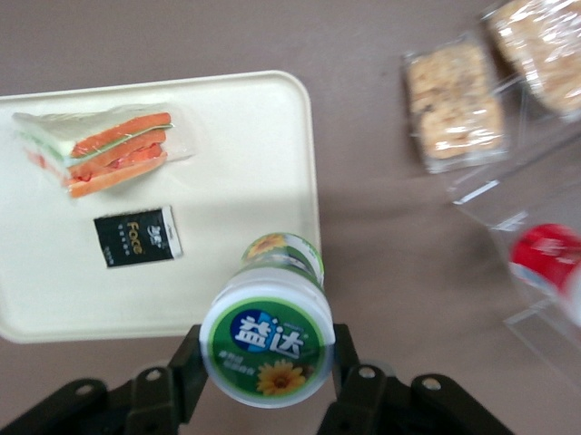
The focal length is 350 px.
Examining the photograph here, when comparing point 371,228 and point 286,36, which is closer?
point 286,36

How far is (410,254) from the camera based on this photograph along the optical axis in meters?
0.37

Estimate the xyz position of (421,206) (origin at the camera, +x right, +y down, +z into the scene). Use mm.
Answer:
(130, -12, 357)

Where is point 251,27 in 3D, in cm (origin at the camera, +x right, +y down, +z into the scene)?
(-4.0, -17.9, 32.6)

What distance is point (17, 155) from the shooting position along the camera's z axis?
36.1 centimetres

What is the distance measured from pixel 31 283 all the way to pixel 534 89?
54.6 centimetres

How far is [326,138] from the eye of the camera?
346 millimetres

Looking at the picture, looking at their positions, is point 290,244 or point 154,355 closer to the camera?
point 290,244

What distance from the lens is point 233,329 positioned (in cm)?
13.6

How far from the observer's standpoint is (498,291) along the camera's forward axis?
374mm

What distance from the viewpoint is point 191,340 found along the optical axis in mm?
132

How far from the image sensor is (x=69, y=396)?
9.5 cm

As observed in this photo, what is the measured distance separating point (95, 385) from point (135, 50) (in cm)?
32.8

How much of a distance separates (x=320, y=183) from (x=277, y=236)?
0.15 m

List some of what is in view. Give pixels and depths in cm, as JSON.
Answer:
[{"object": "small black packet", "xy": [136, 237], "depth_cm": 34.3}, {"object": "big tray", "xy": [272, 136], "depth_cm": 34.5}, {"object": "green gum", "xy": [269, 340], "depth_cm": 13.6}, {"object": "sandwich", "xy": [105, 146], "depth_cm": 27.6}]

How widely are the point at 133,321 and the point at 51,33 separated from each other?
0.31 meters

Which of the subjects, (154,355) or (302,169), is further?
(154,355)

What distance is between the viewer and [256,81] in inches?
13.15
